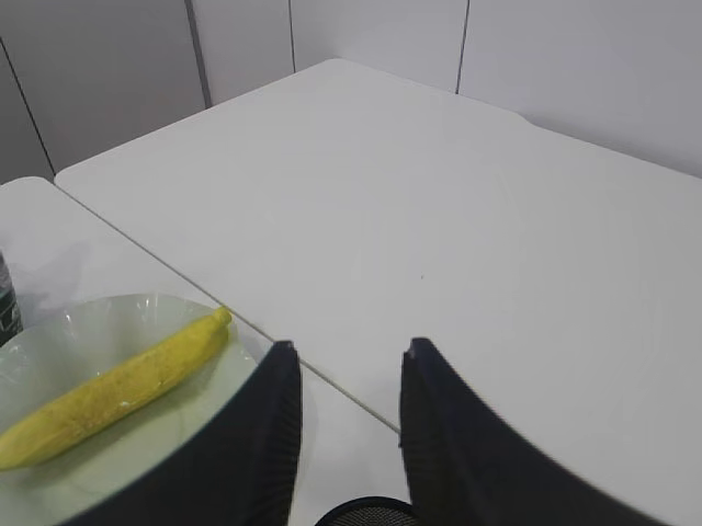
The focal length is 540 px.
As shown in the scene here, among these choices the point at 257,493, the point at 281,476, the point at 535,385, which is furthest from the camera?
the point at 535,385

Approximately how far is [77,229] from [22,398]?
0.907 ft

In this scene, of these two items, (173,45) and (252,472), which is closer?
(252,472)

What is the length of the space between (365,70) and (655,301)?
27.67 inches

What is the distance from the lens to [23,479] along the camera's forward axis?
0.393 meters

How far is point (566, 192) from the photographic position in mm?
711

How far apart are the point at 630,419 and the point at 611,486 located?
67 mm

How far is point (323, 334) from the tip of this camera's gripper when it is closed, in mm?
402

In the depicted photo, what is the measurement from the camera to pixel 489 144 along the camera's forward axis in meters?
0.815

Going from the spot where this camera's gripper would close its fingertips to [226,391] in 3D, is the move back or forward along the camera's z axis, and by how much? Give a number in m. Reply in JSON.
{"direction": "forward", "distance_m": 0.318}

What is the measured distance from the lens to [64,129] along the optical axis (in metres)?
1.356

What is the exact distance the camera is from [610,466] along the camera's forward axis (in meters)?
0.412

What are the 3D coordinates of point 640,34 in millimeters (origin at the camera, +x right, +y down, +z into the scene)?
(386, -280, 730)

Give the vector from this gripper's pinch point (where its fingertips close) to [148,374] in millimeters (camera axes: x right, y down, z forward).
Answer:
(-162, 80, 311)

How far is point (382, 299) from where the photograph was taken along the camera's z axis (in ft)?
1.820

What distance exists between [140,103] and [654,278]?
1.309 meters

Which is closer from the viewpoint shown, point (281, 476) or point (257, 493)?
point (257, 493)

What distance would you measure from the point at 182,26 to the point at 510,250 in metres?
1.174

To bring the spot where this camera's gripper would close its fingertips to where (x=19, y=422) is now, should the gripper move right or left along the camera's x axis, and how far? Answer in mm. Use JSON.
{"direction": "left", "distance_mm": 242}

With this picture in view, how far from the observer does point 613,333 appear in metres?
0.517

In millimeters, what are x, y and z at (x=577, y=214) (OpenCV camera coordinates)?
(278, -35, 670)

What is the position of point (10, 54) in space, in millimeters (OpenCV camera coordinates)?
(-763, -419, 1204)

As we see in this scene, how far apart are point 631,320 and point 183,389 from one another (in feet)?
1.389

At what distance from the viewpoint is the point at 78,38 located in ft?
4.185

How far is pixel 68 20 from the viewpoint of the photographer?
4.080 ft

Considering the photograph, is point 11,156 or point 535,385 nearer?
point 535,385

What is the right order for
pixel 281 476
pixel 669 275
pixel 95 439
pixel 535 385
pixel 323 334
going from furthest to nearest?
pixel 669 275, pixel 323 334, pixel 535 385, pixel 95 439, pixel 281 476
